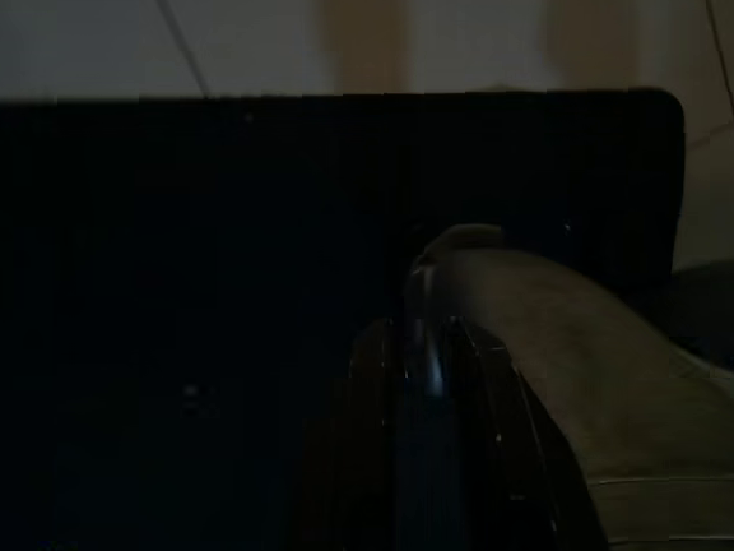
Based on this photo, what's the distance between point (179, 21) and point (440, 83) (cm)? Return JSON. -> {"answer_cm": 25.3}
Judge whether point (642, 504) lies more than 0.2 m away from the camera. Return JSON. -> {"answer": false}
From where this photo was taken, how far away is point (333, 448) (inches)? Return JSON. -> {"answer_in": 2.9}
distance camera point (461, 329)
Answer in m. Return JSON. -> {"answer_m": 0.104}
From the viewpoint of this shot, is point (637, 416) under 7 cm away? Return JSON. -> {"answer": false}
